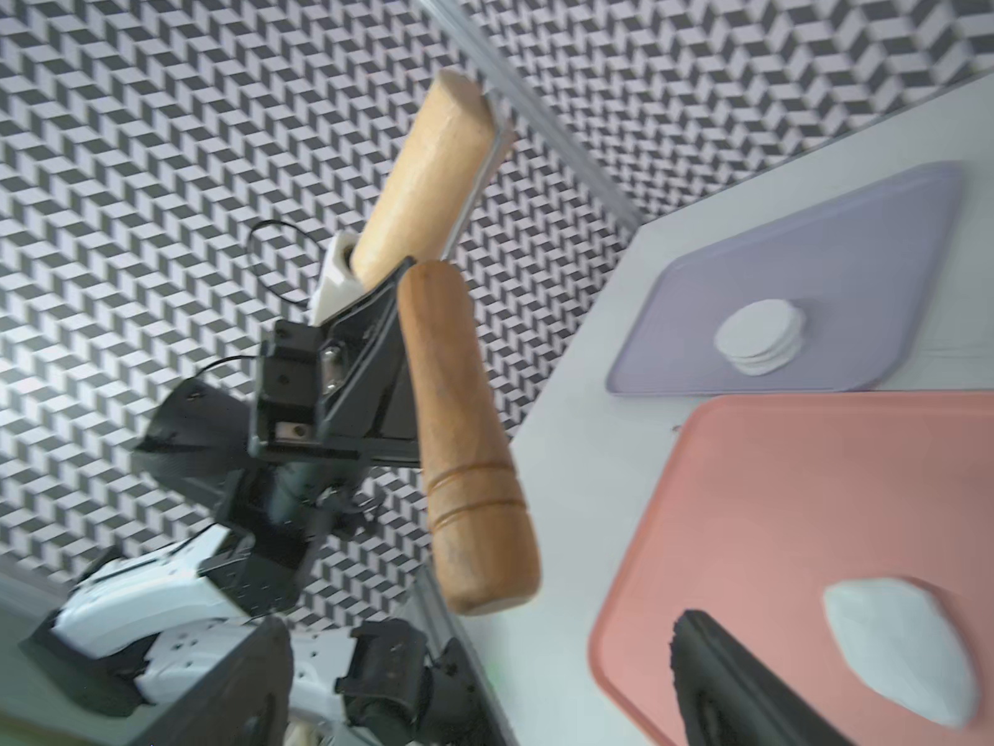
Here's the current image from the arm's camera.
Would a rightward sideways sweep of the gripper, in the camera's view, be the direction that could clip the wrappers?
Yes
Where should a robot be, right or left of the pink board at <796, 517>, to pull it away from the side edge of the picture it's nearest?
Left
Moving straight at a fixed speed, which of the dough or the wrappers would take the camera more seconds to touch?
The wrappers
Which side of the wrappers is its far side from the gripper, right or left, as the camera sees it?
Right
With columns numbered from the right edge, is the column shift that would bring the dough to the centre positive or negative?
Positive
